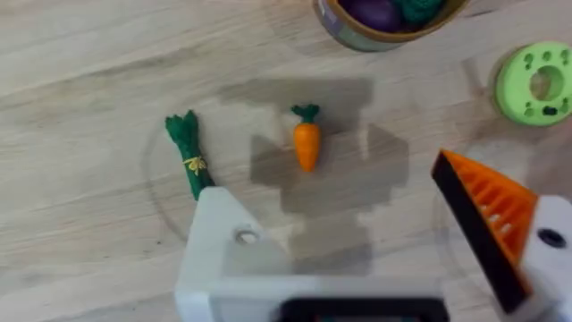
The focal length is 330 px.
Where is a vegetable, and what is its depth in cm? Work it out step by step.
Location: (306, 145)
Endpoints: (305, 105), (307, 171)
Size in the image = √((307 - 305)² + (171 - 105)²) = 66 px
Physical size ≈ 7.6 cm
Depth = focal length · physical size / size in the image = 330 · 7.6 / 66 = 38.0 cm
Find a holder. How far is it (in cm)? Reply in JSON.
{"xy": [347, 34], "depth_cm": 33.7}
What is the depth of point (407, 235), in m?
0.389
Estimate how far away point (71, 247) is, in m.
0.389
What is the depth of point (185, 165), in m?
0.367
